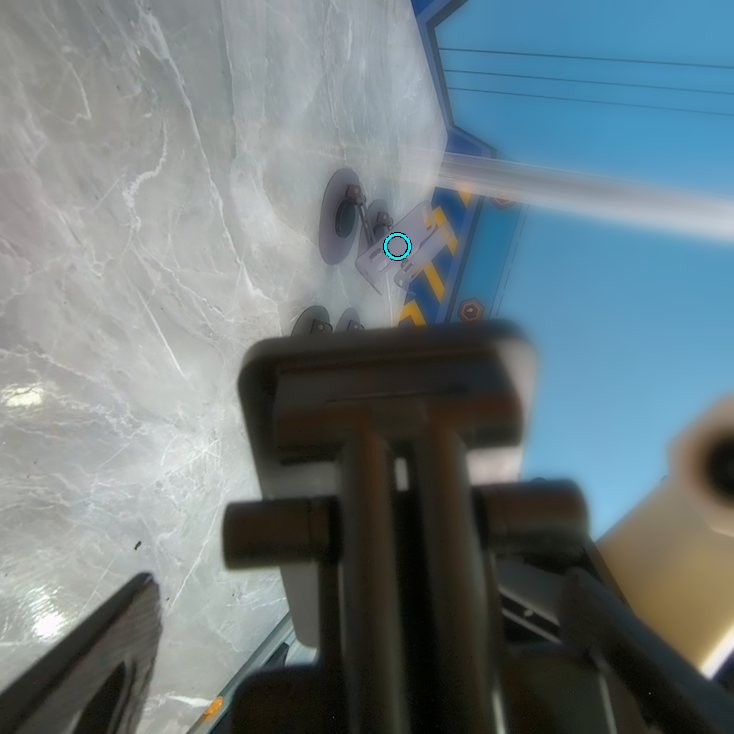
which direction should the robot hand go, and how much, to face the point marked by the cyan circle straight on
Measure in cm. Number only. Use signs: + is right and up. (3.3, 0.7)
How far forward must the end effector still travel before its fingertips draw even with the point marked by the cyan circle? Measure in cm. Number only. 31.2
